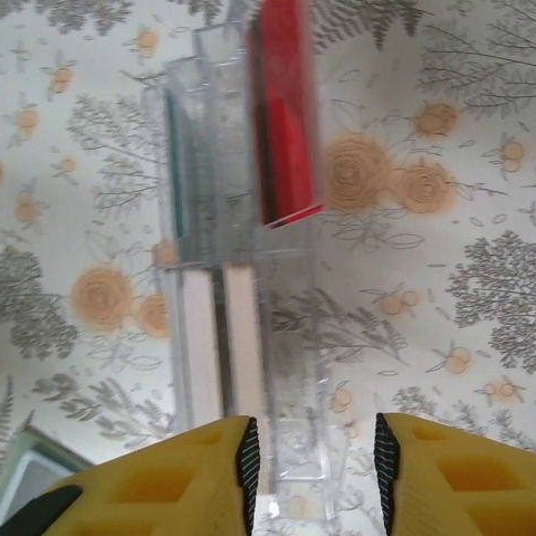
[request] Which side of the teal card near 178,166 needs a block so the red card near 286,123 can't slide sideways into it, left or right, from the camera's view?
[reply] Right
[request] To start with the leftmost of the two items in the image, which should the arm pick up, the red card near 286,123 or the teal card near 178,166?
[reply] The teal card
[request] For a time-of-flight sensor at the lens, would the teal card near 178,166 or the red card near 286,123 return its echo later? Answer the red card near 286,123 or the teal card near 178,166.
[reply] The teal card
